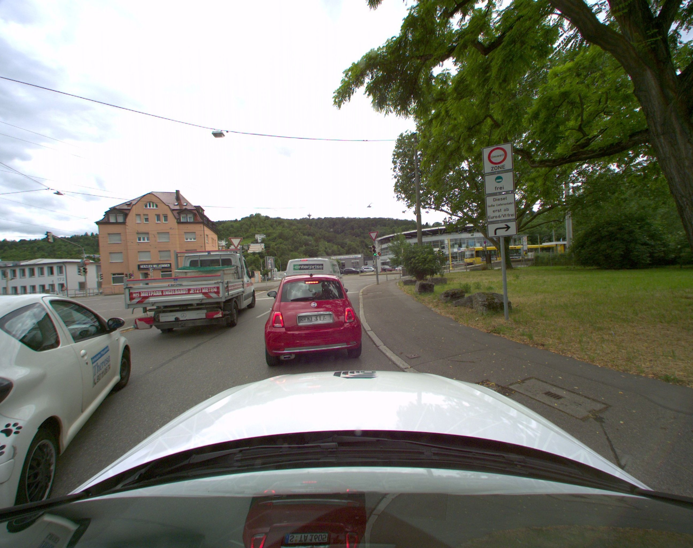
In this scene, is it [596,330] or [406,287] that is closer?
[596,330]

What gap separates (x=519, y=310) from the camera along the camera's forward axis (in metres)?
6.52

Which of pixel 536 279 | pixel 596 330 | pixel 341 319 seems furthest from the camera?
pixel 536 279

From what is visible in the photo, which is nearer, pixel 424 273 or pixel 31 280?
pixel 424 273

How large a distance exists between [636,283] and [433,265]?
999 centimetres

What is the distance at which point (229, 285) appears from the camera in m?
6.82

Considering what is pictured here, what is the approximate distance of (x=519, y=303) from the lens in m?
7.60

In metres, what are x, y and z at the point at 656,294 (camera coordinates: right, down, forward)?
(8.31, 0.60, 7.06)

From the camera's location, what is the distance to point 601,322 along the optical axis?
502 cm

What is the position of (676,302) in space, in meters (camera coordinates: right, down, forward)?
(7.55, 0.68, 6.03)

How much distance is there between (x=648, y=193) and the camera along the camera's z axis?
17808 millimetres

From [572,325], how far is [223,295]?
762 centimetres

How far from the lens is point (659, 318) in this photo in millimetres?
4952

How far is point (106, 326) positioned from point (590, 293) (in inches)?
454

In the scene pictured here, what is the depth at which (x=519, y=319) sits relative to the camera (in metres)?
5.80

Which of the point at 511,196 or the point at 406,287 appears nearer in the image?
the point at 511,196

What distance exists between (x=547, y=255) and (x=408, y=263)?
2201 cm

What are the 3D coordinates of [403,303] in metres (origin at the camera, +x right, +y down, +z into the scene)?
(1.93, 1.12, 9.69)

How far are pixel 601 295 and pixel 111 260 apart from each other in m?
59.4

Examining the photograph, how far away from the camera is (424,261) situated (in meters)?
17.9

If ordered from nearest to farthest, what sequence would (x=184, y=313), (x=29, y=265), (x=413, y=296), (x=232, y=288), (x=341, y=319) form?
1. (x=341, y=319)
2. (x=184, y=313)
3. (x=232, y=288)
4. (x=413, y=296)
5. (x=29, y=265)

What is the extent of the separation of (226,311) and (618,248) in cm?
2492

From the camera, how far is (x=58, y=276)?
49059mm
